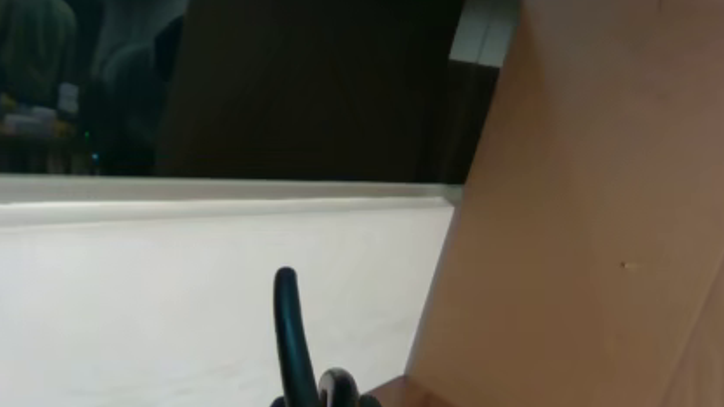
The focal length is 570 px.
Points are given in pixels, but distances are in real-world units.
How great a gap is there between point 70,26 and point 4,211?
16.4 centimetres

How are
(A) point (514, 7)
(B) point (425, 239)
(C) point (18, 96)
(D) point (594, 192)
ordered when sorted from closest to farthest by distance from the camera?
(C) point (18, 96) < (D) point (594, 192) < (B) point (425, 239) < (A) point (514, 7)

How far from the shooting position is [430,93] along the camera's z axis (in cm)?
95.0

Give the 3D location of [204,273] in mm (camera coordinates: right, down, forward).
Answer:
(-167, 74, 585)

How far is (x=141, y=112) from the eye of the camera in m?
0.533

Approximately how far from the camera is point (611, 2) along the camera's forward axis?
885 mm

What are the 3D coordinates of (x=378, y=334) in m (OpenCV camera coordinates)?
(0.027, 0.227, 0.971)

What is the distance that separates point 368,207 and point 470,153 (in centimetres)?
39.1

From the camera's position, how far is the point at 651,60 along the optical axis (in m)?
0.862

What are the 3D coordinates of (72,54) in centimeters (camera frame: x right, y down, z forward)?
(-24.4, -12.5, 46.4)

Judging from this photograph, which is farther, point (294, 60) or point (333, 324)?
point (333, 324)

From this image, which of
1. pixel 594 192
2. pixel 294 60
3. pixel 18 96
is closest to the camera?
pixel 18 96

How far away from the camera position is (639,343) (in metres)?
0.887

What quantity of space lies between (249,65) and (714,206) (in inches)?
26.53

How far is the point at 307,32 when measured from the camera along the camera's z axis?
2.226ft

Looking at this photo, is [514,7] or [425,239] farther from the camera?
[514,7]

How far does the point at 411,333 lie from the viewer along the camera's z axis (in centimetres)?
108.9

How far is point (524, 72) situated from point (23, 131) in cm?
76.9

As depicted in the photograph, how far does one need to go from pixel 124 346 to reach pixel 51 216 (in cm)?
16.3

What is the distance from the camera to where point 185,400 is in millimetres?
626

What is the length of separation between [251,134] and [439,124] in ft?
1.457

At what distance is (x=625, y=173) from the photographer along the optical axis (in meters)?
0.888
